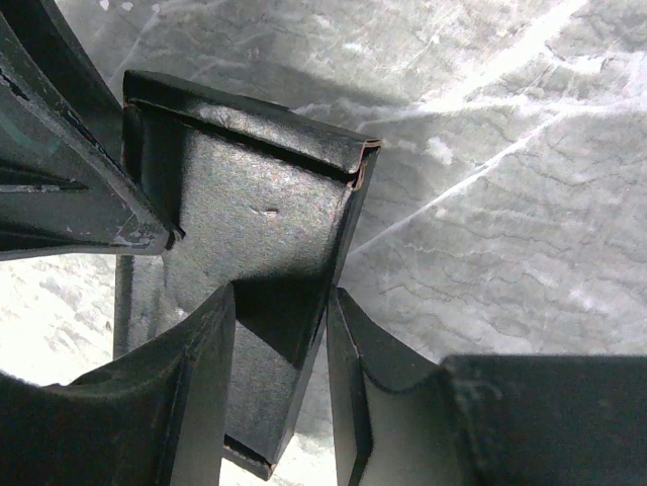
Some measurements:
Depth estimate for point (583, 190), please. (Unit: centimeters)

Roughly 12.0 cm.

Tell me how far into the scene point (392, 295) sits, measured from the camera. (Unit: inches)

Roughly 6.0 in.

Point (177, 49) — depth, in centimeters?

Roughly 15.1 cm.

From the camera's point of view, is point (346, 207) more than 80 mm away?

Yes.

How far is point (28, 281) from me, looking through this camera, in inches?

Roughly 9.2 in.

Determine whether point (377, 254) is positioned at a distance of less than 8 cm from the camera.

No.

